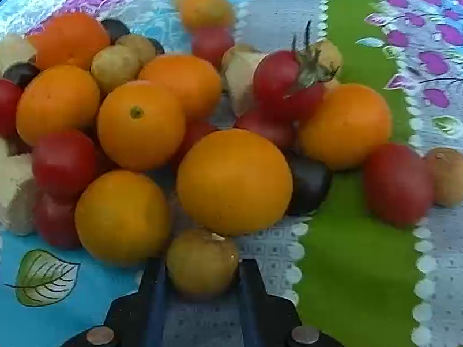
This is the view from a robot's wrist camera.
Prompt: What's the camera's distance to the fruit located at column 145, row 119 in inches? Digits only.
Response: 4.6

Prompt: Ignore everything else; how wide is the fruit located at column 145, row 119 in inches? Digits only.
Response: 1.3

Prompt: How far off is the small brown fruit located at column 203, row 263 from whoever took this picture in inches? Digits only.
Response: 4.4

